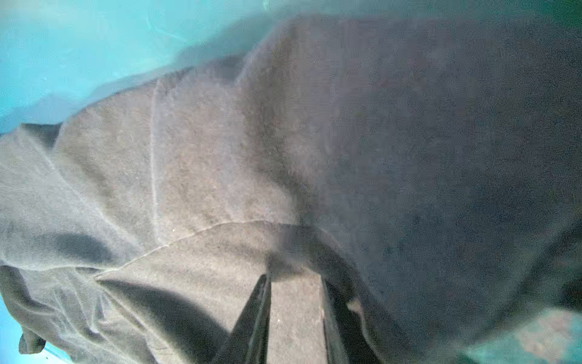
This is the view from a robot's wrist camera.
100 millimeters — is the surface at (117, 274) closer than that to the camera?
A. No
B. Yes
A.
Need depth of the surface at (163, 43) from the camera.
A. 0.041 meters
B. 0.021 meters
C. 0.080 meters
C.
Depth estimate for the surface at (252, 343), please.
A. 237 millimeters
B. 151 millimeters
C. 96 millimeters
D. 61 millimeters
D.
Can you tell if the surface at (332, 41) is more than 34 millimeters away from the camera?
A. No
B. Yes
B.
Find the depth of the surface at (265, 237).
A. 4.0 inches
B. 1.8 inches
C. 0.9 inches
A.
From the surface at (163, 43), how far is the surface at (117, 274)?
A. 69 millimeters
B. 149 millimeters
B.
